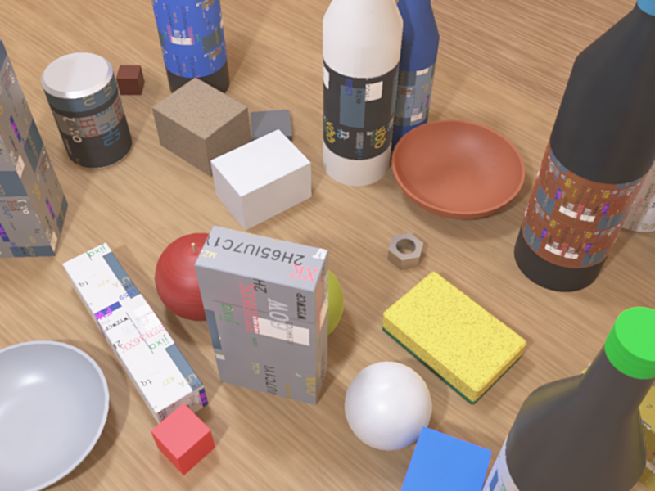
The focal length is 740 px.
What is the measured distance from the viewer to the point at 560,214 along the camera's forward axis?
65.6 centimetres

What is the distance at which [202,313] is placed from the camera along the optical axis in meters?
0.667

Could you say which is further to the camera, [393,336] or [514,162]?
[514,162]

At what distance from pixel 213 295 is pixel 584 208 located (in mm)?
326

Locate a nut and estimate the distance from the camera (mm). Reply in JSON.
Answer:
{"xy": [406, 244], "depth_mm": 758}

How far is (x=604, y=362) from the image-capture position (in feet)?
1.195

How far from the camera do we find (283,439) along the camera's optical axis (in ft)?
2.073

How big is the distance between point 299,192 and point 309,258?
0.265 meters

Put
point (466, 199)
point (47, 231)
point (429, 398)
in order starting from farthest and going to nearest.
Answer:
point (466, 199) → point (47, 231) → point (429, 398)

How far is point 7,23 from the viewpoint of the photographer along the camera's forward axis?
100.9 cm

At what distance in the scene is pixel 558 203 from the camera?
2.131ft

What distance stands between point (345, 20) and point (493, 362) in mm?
335

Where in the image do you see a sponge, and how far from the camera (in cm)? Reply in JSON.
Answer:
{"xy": [453, 336], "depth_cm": 66.4}

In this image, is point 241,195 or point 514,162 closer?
point 241,195

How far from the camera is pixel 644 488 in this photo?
0.607m

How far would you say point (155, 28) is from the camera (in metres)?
1.003

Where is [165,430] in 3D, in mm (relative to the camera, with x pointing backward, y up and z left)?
(-600, -151, 132)

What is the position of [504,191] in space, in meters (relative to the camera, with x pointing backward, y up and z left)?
(-0.796, 0.059, -0.192)

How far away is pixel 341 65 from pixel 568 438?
0.422m
